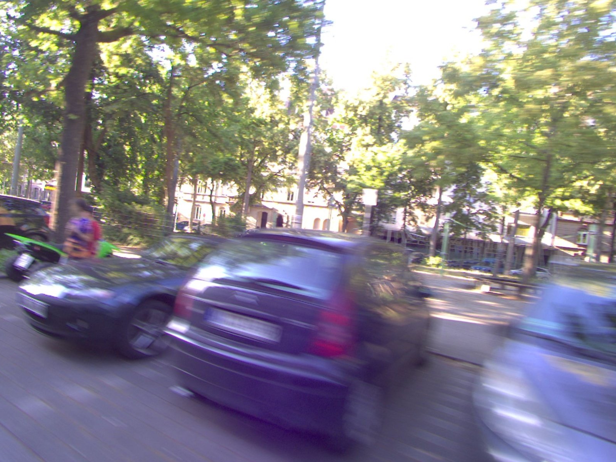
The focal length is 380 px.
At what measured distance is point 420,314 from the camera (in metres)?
3.94

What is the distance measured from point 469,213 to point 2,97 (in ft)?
122

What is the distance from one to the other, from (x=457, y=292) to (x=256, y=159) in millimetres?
36472

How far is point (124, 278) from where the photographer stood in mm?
4006

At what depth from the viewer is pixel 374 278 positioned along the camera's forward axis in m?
2.95

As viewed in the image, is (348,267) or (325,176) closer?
(348,267)

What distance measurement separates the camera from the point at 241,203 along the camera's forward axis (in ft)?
141

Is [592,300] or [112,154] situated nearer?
[592,300]

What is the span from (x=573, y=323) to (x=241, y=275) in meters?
2.98

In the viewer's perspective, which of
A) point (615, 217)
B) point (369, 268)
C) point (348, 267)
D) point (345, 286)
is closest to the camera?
point (345, 286)

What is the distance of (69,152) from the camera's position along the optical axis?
28.6 feet

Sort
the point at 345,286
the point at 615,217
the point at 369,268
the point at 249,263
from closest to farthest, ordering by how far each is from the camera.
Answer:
the point at 345,286 < the point at 369,268 < the point at 249,263 < the point at 615,217

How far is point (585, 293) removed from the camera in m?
2.75

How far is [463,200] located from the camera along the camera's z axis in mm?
37062

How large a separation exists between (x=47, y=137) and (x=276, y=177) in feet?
85.2

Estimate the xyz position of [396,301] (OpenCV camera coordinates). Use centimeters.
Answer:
(78, 60, 333)

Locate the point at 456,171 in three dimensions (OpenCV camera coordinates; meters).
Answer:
(5.23, -2.02, 13.36)

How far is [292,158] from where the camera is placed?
32662mm

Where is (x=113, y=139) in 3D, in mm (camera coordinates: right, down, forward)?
(-12249, -5566, 24266)

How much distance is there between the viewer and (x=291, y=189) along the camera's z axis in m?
51.3

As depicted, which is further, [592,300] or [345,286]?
[592,300]

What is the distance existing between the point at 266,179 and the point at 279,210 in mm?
7220

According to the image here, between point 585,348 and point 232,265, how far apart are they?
3077 millimetres
